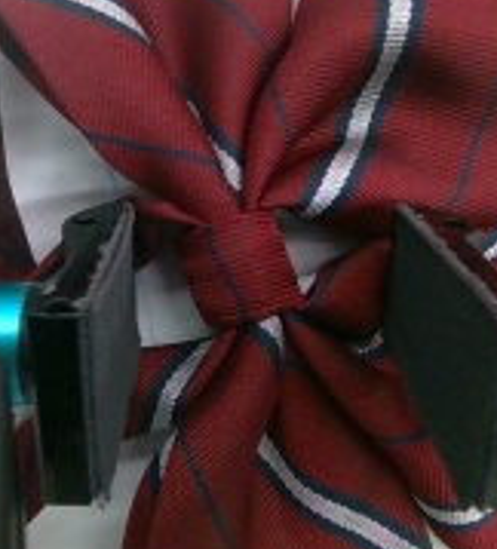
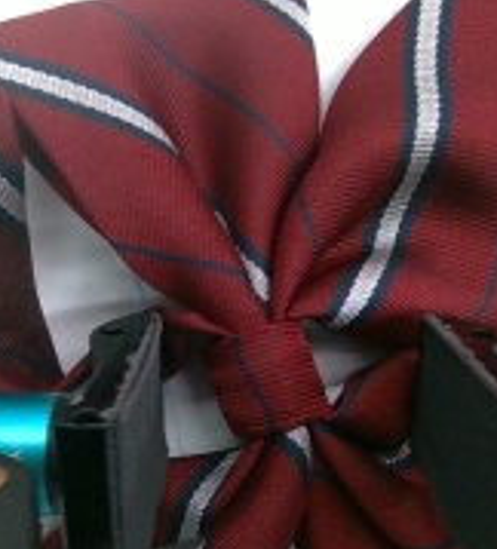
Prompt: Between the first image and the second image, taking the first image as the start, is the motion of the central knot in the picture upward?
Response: no

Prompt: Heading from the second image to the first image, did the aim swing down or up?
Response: down

